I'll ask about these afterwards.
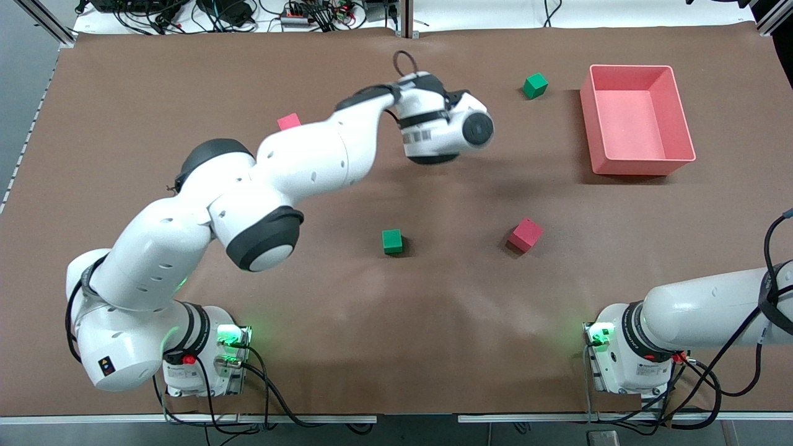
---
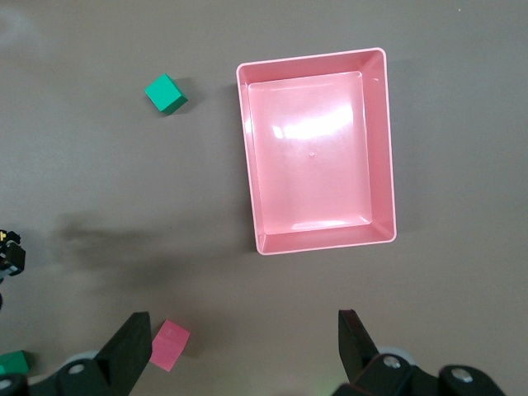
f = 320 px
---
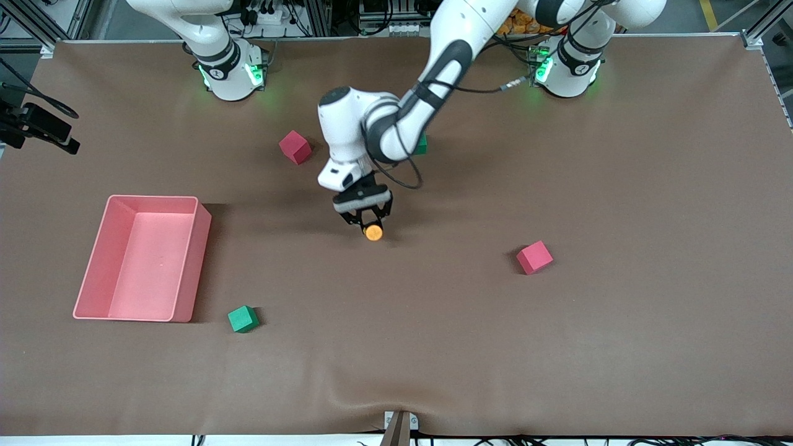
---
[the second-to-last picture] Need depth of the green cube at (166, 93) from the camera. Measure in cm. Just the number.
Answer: 57.0
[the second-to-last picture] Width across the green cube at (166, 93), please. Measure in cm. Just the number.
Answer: 5.2
